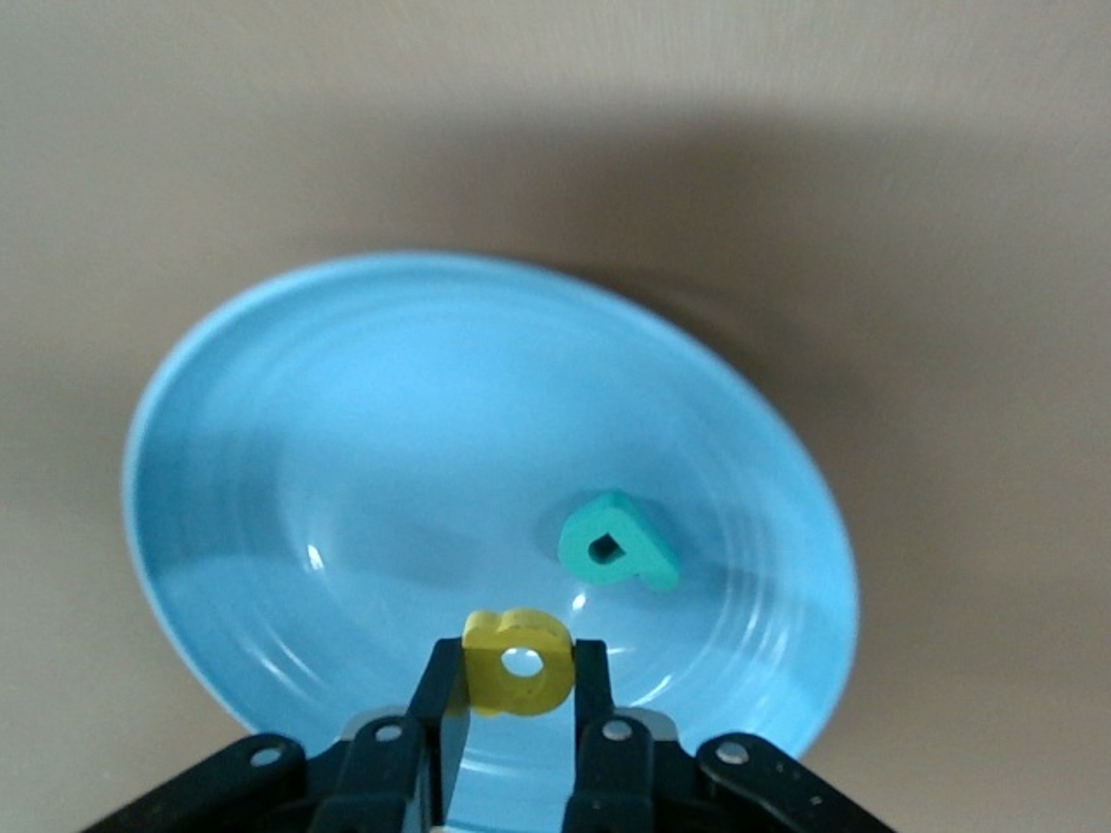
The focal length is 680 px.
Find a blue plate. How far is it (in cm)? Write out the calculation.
Pixel: (365, 450)
Opposite edges: (125, 502), (834, 504)
Size in the image = sqrt((834 - 125)^2 + (504 - 502)^2) = 709 px
True size ≈ 18.1 cm
Depth = focal length * true size / size in the image = 680 * 18.1 / 709 = 17.4 cm
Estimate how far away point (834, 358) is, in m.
0.163
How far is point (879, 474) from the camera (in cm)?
17.5
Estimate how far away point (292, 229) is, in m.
0.170
